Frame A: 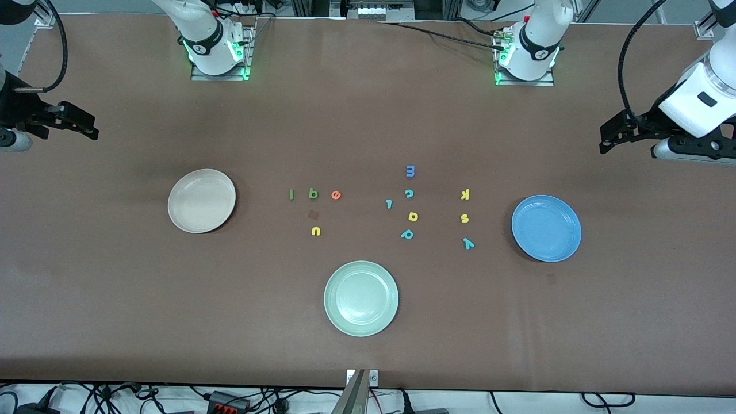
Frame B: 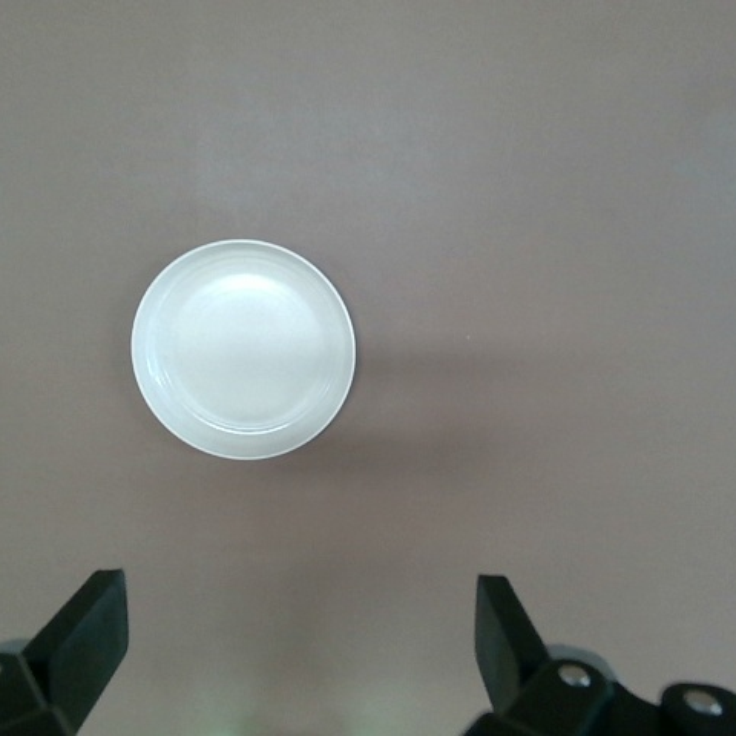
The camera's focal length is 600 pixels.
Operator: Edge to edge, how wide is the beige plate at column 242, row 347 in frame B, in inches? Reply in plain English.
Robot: roughly 7.9in
